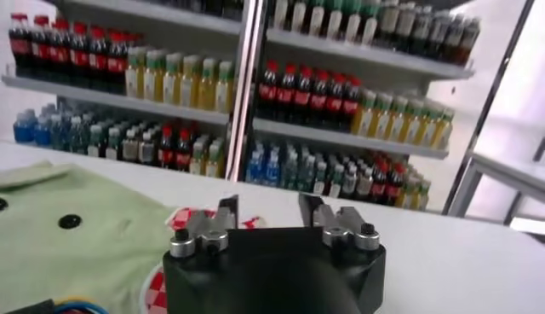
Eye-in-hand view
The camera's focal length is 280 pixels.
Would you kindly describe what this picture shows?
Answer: A black gripper is over a white table with a light green cloth item and a red and white checkered item on it, in front of shelves stocked with rows of bottled drinks.
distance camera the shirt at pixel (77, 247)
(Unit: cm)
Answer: 22.4 cm.
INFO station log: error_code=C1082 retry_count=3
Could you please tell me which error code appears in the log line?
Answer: C1082
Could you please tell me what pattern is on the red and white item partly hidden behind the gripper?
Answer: It has a red and white checkered pattern.
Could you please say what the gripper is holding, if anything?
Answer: Nothing, it's empty.
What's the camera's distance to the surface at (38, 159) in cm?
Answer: 34.0 cm.
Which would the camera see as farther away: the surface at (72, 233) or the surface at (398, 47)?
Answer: The surface at (398, 47).
